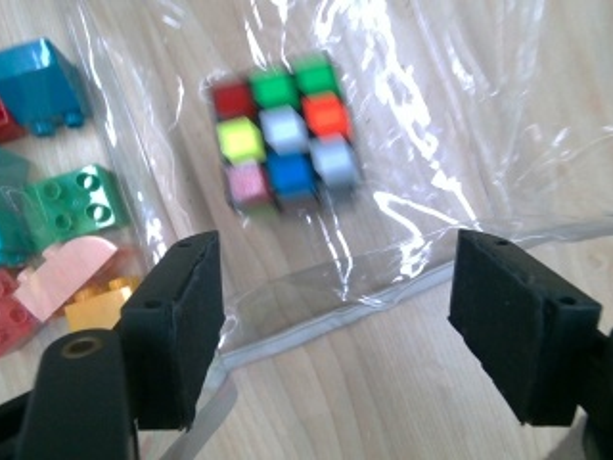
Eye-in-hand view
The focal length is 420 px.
- the point at (472, 46) z-depth: 10 inches
- the point at (173, 27) distance from viewpoint: 9 inches
- depth to the point at (190, 41): 9 inches
- greater camera distance (the point at (414, 138), the point at (29, 303)): The point at (414, 138)
- the point at (451, 386) camera depth: 9 inches
- measured depth of the point at (431, 301): 9 inches
- Euclidean the point at (29, 303)–the point at (431, 301): 8 inches
- the point at (414, 138) → the point at (451, 386) length: 6 inches
